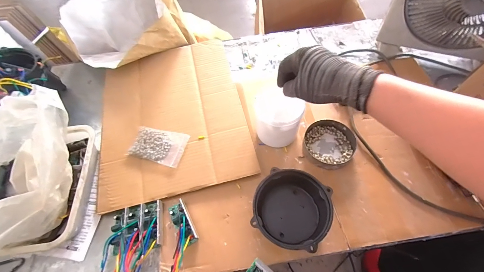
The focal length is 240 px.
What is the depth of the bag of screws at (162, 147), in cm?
53.6
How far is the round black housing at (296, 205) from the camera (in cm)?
42.6
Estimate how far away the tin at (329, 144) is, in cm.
51.8
